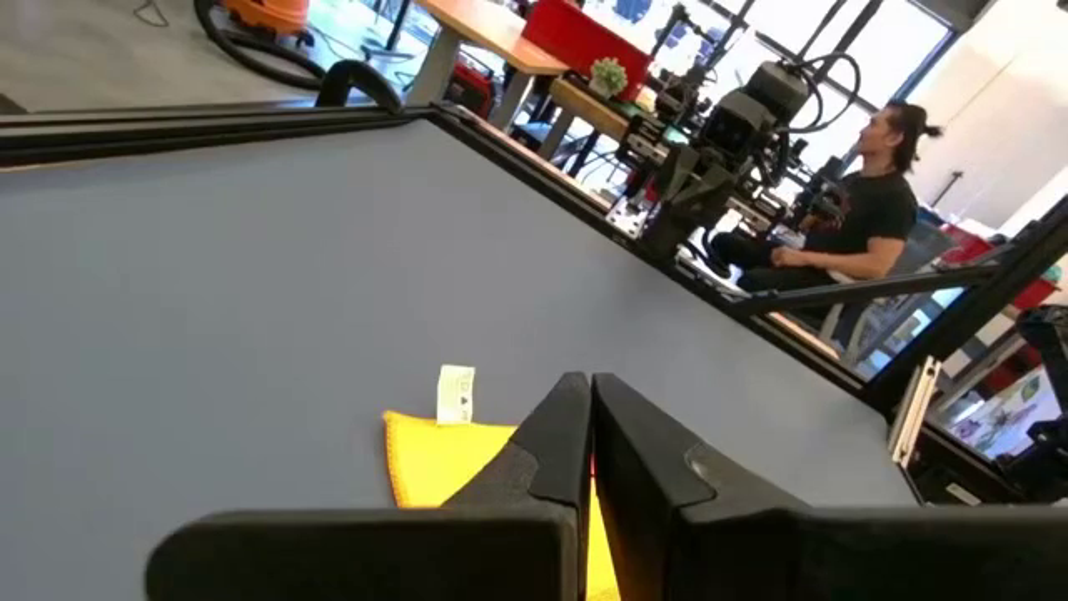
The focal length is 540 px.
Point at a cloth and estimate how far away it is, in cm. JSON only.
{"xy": [436, 453], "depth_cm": 26.9}
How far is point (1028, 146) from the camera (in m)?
2.523
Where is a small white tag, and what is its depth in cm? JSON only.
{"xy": [458, 376], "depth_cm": 30.7}
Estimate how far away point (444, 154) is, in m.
0.650
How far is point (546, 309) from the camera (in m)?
0.460
